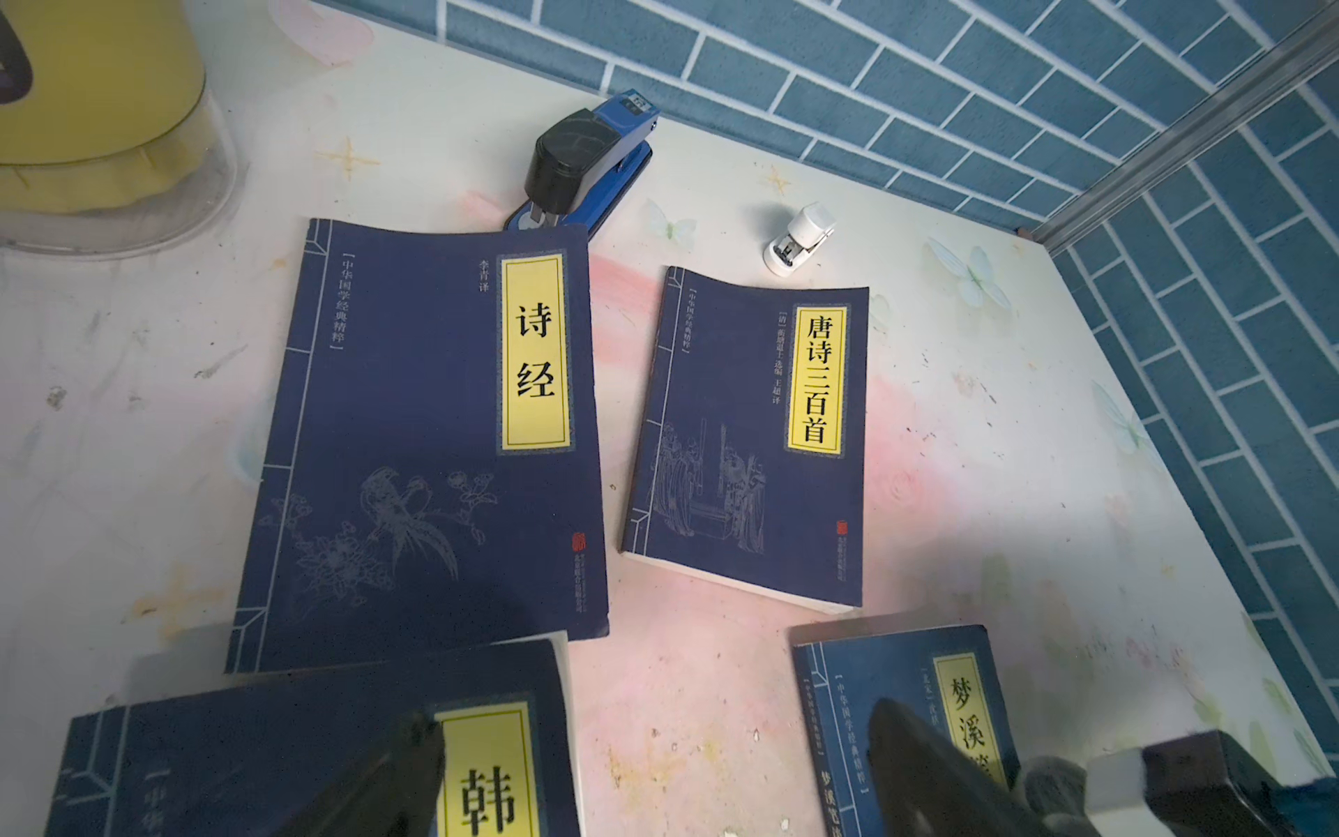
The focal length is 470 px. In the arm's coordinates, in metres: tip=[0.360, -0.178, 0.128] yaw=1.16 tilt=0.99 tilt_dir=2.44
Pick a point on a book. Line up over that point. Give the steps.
Book: at (746, 501)
Where the gripper would land: (580, 707)
Error right in the picture ~ 0.099 m
Error up in the picture ~ 0.090 m
Picture right, in the arm's axes = (cos(yaw), sin(yaw)) = (cos(1.16), sin(1.16)) = (0.399, 0.917)
Picture up, in the arm's axes = (-sin(yaw), cos(yaw)) = (-0.917, 0.399)
Move = error right * picture right + error up * picture up = 0.099 * (0.399, 0.917) + 0.090 * (-0.917, 0.399) = (-0.043, 0.127) m
New position = tip + move = (0.360, -0.178) + (-0.043, 0.127) = (0.317, -0.051) m
Distance to move = sqrt((-0.043)**2 + 0.127**2) = 0.134 m
Lined up before moving (within 0.02 m)? 0.134 >= 0.02, so no
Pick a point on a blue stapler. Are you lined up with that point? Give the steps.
Blue stapler: at (593, 152)
Where the gripper would land: (580, 707)
Error right in the picture ~ -0.011 m (measured in the arm's xy plane; from this camera angle, the point appears right of the landing spot)
Error up in the picture ~ 0.232 m
Picture right, in the arm's axes = (cos(yaw), sin(yaw)) = (cos(1.16), sin(1.16)) = (0.399, 0.917)
Picture up, in the arm's axes = (-sin(yaw), cos(yaw)) = (-0.917, 0.399)
Move = error right * picture right + error up * picture up = -0.011 * (0.399, 0.917) + 0.232 * (-0.917, 0.399) = (-0.217, 0.082) m
New position = tip + move = (0.360, -0.178) + (-0.217, 0.082) = (0.143, -0.096) m
Distance to move = sqrt((-0.217)**2 + 0.082**2) = 0.232 m
Lined up (within 0.02 m)? 0.232 >= 0.02, so no
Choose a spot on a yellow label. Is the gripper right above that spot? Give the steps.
Yellow label: at (537, 408)
Where the gripper would land: (580, 707)
Error right in the picture ~ -0.018 m
Error up in the picture ~ 0.110 m
Picture right, in the arm's axes = (cos(yaw), sin(yaw)) = (cos(1.16), sin(1.16)) = (0.399, 0.917)
Picture up, in the arm's axes = (-sin(yaw), cos(yaw)) = (-0.917, 0.399)
Move = error right * picture right + error up * picture up = -0.018 * (0.399, 0.917) + 0.110 * (-0.917, 0.399) = (-0.108, 0.027) m
New position = tip + move = (0.360, -0.178) + (-0.108, 0.027) = (0.252, -0.151) m
Distance to move = sqrt((-0.108)**2 + 0.027**2) = 0.111 m
Lined up (within 0.02 m)? 0.111 >= 0.02, so no
